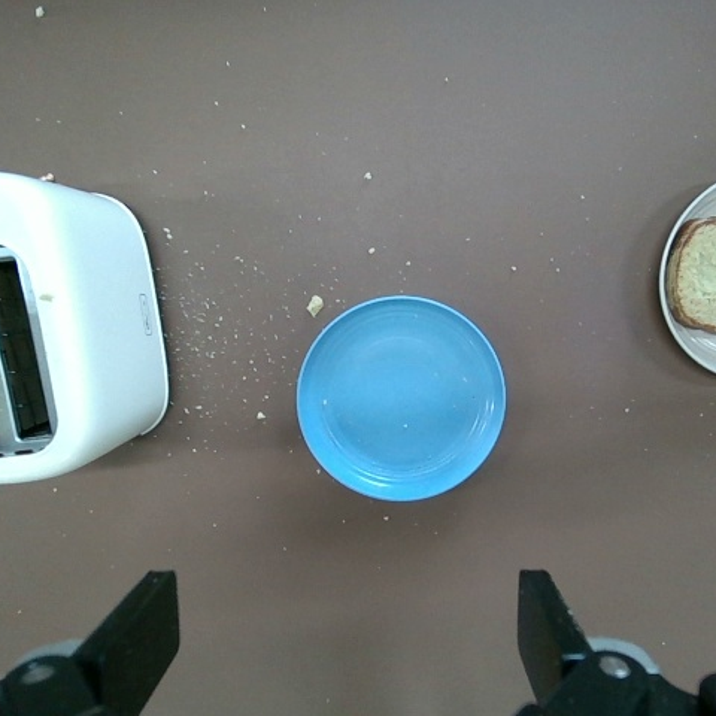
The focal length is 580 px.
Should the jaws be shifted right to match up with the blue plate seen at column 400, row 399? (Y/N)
Y
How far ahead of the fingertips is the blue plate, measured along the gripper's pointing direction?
0.401 metres
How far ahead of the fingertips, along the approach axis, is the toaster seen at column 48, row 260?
0.240 metres
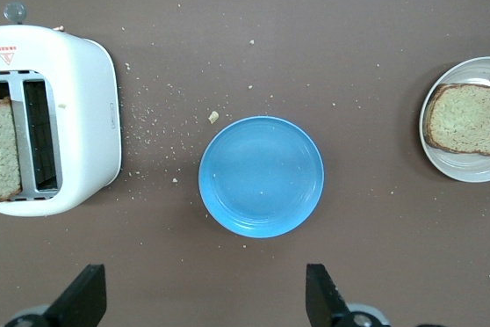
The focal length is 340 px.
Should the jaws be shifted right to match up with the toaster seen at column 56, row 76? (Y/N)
N
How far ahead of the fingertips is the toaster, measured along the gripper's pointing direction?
0.221 metres
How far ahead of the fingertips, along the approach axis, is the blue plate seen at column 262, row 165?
0.388 metres
